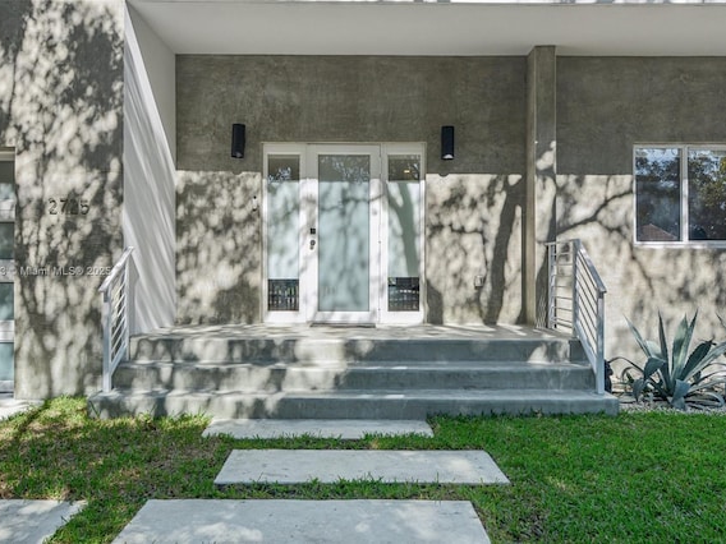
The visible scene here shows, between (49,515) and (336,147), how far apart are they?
4.69 meters

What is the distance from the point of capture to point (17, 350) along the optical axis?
16.4 feet

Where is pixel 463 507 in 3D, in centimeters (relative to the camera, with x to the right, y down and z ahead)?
(52, 122, 282)

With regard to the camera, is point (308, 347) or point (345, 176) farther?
point (345, 176)

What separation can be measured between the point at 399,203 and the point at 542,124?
5.82 ft

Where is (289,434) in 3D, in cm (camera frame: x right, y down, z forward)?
(-53, 118, 395)

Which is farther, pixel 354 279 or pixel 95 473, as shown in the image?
pixel 354 279

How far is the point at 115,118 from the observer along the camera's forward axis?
16.4 ft

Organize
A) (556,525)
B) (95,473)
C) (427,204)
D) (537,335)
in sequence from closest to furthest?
(556,525) → (95,473) → (537,335) → (427,204)

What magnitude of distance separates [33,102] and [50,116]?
20 centimetres

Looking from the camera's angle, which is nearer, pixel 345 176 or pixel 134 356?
pixel 134 356

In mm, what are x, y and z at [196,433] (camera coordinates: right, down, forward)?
(-1216, 1179, 3953)

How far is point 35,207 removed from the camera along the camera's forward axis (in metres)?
5.03

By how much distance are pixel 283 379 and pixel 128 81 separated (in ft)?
10.3

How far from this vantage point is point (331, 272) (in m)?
6.38

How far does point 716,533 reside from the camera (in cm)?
258

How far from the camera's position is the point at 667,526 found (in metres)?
2.61

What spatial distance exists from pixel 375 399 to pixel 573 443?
1498mm

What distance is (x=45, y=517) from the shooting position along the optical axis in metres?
2.74

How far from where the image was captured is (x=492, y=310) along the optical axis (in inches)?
246

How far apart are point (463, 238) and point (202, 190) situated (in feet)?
9.95

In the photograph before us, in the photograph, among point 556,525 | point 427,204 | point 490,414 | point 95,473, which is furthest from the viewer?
point 427,204

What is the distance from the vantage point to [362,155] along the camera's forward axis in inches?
252
